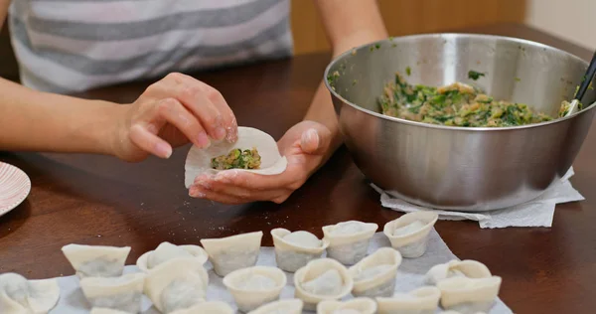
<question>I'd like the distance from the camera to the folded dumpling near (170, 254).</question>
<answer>0.890 m</answer>
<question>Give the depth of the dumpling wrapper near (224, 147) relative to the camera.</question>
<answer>0.983 m</answer>
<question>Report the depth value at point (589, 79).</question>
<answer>1.001 m</answer>
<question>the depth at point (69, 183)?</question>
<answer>1.042 m</answer>
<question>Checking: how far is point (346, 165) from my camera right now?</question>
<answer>1.078 m</answer>
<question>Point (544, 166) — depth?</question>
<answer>0.938 m</answer>
